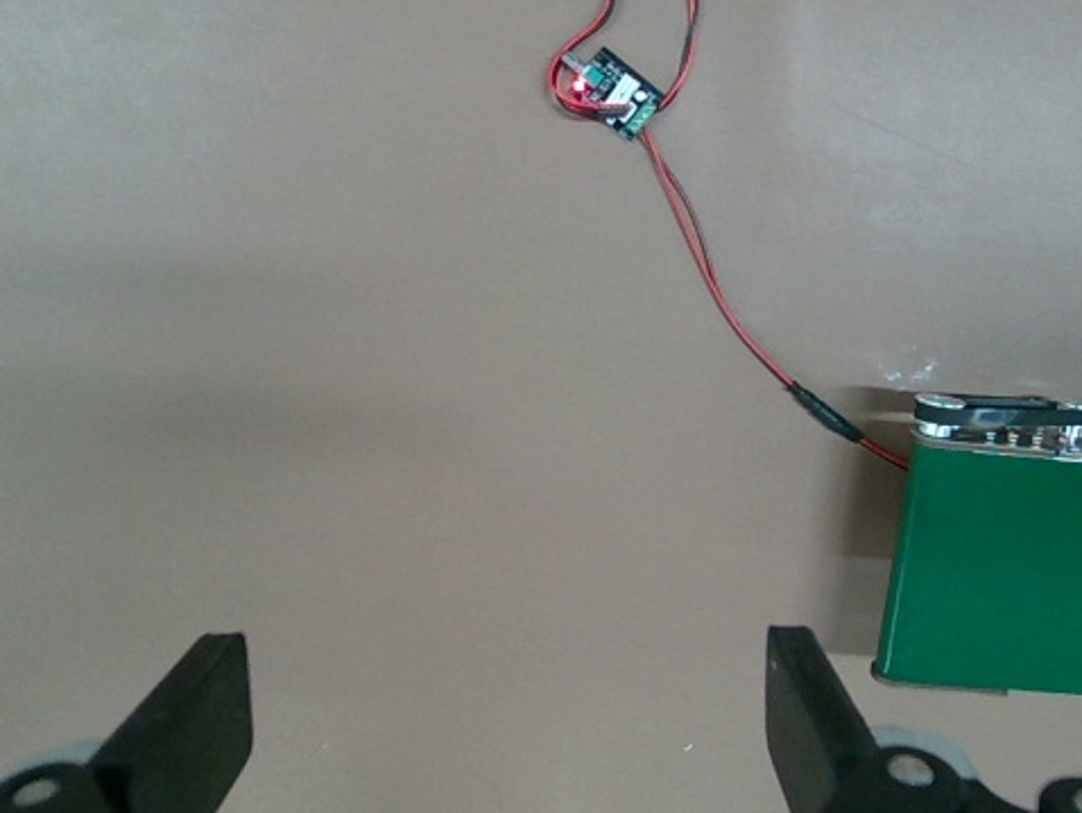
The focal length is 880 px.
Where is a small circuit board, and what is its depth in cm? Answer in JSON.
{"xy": [603, 82], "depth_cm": 53.3}
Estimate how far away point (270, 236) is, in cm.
55.2
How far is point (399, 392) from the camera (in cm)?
57.0
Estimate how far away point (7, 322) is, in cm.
55.6
